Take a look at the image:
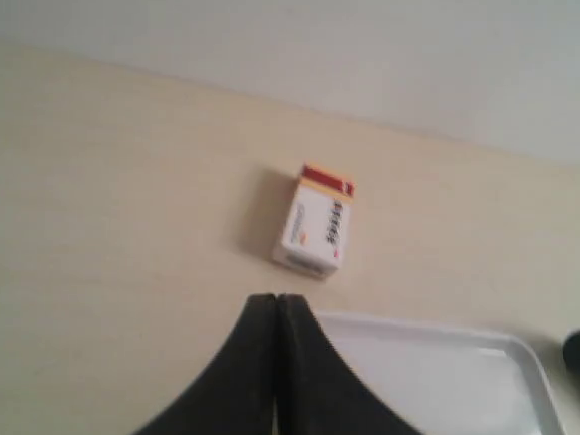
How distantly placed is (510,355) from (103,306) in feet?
1.237

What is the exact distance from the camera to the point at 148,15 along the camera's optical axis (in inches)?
20.53

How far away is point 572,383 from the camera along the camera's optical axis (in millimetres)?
495

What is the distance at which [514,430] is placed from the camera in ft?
1.441

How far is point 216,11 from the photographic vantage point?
524 mm

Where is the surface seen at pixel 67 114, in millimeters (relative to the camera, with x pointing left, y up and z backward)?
(230, 107, -504)

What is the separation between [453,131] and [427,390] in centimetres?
38.5

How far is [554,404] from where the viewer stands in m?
0.464

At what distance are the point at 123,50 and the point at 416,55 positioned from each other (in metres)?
0.341

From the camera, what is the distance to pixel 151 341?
1.262ft

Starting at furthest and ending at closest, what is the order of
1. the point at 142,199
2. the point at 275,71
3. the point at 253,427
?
the point at 275,71
the point at 142,199
the point at 253,427

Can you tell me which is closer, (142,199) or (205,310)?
(205,310)

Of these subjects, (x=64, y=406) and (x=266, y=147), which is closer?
(x=64, y=406)

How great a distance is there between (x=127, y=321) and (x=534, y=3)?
526 mm

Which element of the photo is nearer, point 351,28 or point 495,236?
point 351,28

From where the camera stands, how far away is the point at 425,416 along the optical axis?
16.61 inches

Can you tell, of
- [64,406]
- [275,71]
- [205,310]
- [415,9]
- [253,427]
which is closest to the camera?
[253,427]

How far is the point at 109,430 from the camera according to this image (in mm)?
338

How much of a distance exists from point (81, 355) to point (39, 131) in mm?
238

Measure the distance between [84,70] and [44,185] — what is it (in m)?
0.179

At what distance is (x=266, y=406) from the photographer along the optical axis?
0.075m

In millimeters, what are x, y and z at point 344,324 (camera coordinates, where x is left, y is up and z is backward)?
(-48, -95, -445)

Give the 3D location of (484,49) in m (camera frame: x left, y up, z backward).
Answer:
(-0.228, 0.198, -0.587)
